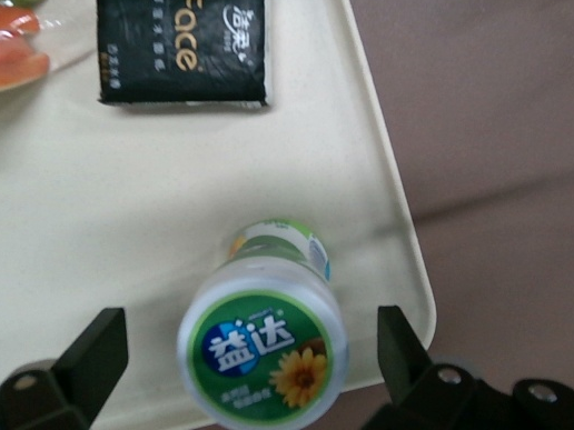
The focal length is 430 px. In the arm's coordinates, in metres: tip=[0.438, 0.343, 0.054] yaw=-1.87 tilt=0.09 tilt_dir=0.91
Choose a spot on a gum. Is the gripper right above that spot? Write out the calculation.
Gum: pixel (264, 340)
Going straight down, the gripper lands at: (256, 311)
Error right in the image ≈ 0.006 m
Error up in the image ≈ 0.002 m
Image right, in the arm's axes = (cos(yaw), sin(yaw)) = (cos(-1.87), sin(-1.87)) = (-0.295, -0.956)
Image up, in the arm's axes = (-sin(yaw), cos(yaw)) = (0.956, -0.295)
Move = error right × image right + error up × image up = 0.006 × (-0.295, -0.956) + 0.002 × (0.956, -0.295) = (0.000, -0.006) m
Goal = tip + move = (0.438, 0.343) + (0.000, -0.006) = (0.438, 0.337) m
Length of the move = √(0.000² + (-0.006)²) = 0.006 m
Lined up (within 0.02 m)? 0.006 < 0.02, so yes
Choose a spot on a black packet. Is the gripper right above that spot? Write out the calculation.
Black packet: pixel (182, 38)
Going straight down, the gripper lands at: (256, 311)
Error right in the image ≈ -0.033 m
Error up in the image ≈ 0.103 m
Image right, in the arm's axes = (cos(yaw), sin(yaw)) = (cos(-1.87), sin(-1.87)) = (-0.295, -0.956)
Image up, in the arm's axes = (-sin(yaw), cos(yaw)) = (0.956, -0.295)
Move = error right × image right + error up × image up = -0.033 × (-0.295, -0.956) + 0.103 × (0.956, -0.295) = (0.108, 0.001) m
Goal = tip + move = (0.438, 0.343) + (0.108, 0.001) = (0.546, 0.344) m
Length of the move = √(0.108² + 0.001²) = 0.108 m
Lined up (within 0.02 m)? 0.108 ≥ 0.02, so no
